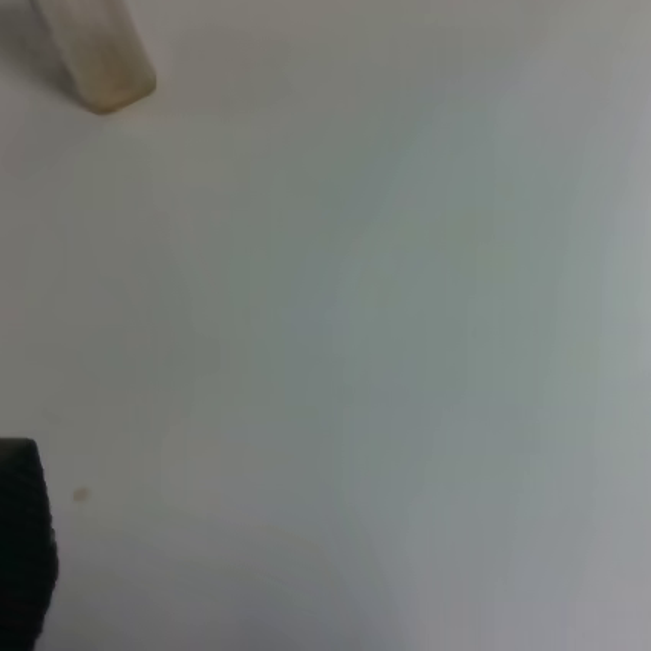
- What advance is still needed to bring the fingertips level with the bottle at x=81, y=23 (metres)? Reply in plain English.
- In the pointing direction, the distance still to close between the jaws and the bottle at x=81, y=23 is 0.384 metres.
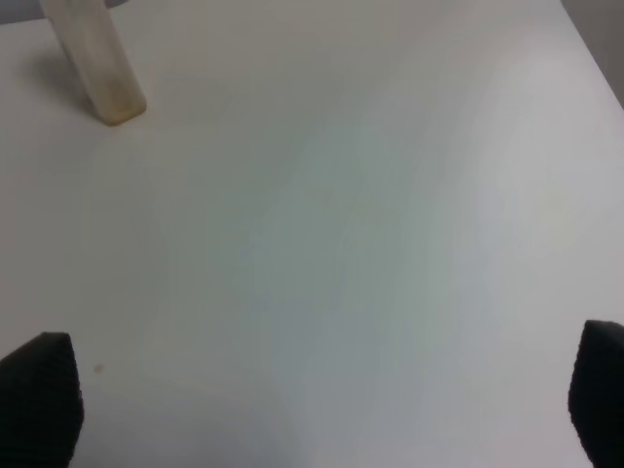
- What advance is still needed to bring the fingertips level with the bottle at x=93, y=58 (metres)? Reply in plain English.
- In the pointing direction, the distance still to close between the jaws and the bottle at x=93, y=58 is 0.380 metres.
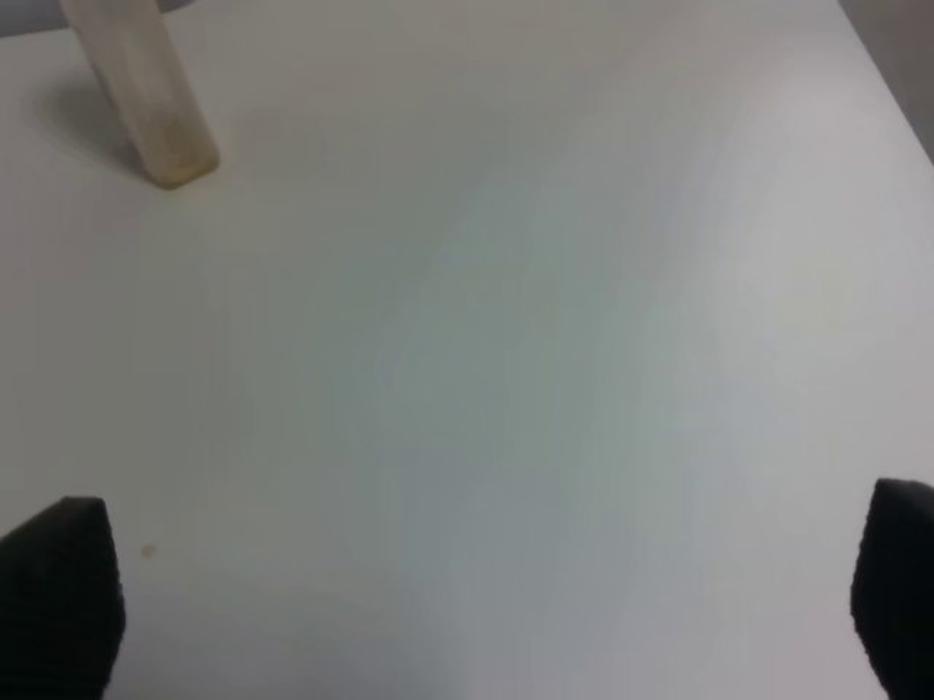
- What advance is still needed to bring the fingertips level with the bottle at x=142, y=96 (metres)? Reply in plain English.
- In the pointing direction, the distance still to close between the jaws and the bottle at x=142, y=96 is 0.378 metres.
